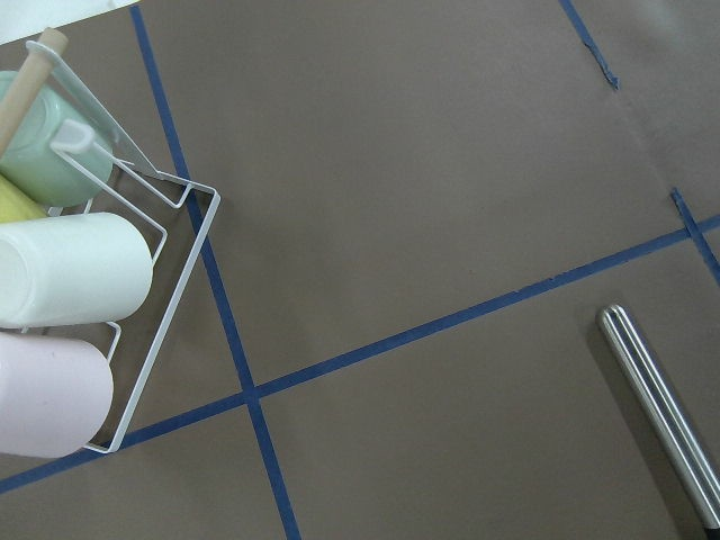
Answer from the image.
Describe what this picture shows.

A white wire rack holding pastel cups sits on a brownish-grey surface marked with blue tape lines, with a shiny metal rod off to the right.

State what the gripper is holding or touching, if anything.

Nothing that can be seen

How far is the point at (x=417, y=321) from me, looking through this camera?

43.2 cm.

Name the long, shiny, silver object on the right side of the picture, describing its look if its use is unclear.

A metal rod or tube

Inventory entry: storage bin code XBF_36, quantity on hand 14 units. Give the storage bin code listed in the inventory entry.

XBF_36

